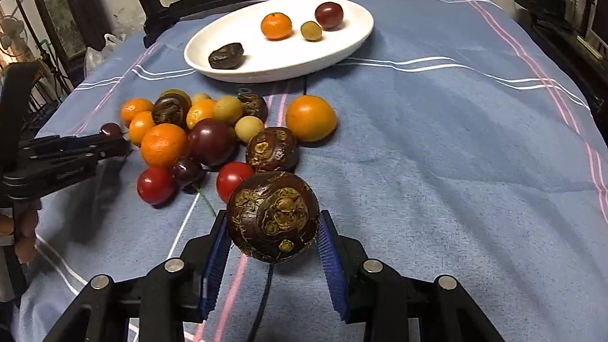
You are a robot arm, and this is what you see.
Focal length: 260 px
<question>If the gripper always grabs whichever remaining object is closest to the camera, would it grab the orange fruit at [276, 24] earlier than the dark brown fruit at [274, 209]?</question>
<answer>no</answer>
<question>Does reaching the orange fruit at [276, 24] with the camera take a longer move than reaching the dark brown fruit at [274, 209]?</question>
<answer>yes</answer>
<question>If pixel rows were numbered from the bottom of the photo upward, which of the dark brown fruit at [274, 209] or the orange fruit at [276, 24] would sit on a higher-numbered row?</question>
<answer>the orange fruit</answer>
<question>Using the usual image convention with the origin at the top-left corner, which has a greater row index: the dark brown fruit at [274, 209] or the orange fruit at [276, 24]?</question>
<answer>the dark brown fruit</answer>
